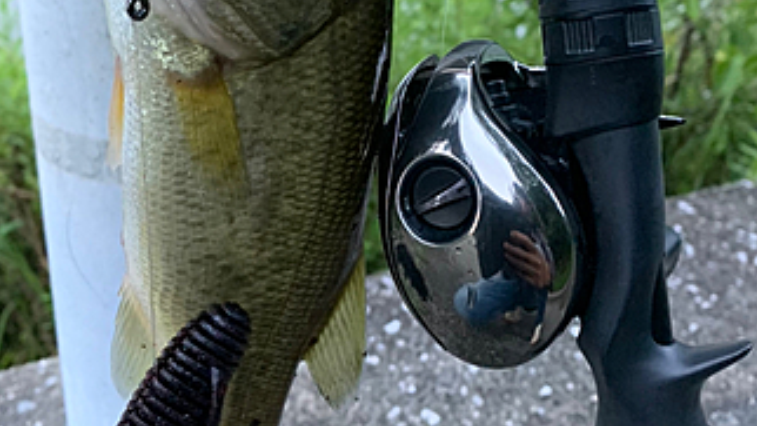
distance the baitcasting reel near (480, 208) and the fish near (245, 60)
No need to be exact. roughly 0.06 metres
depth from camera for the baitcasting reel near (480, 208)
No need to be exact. roughly 0.31 metres
